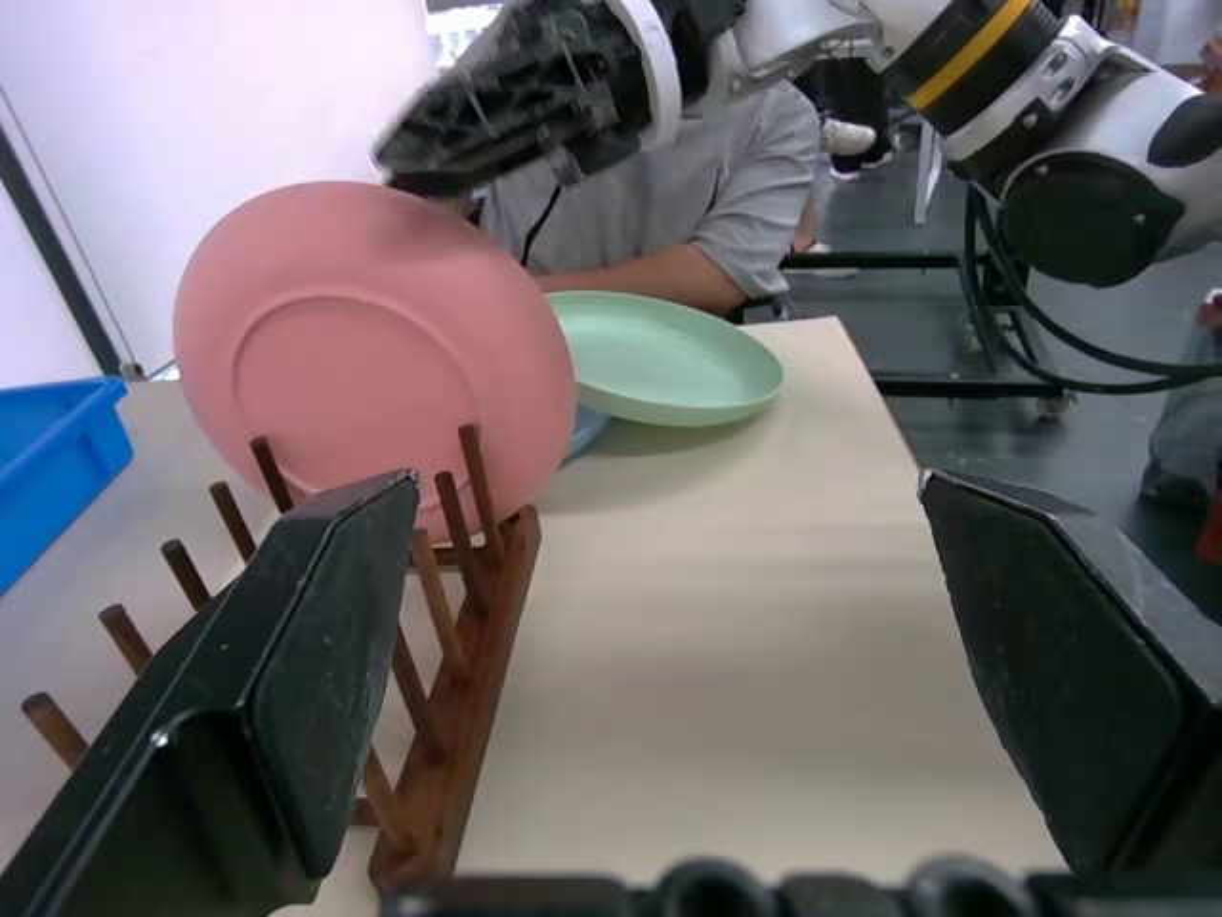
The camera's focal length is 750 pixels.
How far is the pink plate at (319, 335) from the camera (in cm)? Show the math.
Physical size ≈ 19.1 cm
Edges: (178, 293), (573, 413)
Size in pixels = √((573 - 178)² + (413 - 293)²) = 413 px
Depth = focal length · physical size / size in pixels = 750 · 19.1 / 413 = 34.7 cm
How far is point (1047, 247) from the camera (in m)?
0.31
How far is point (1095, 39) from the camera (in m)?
0.29
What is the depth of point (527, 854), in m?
0.26
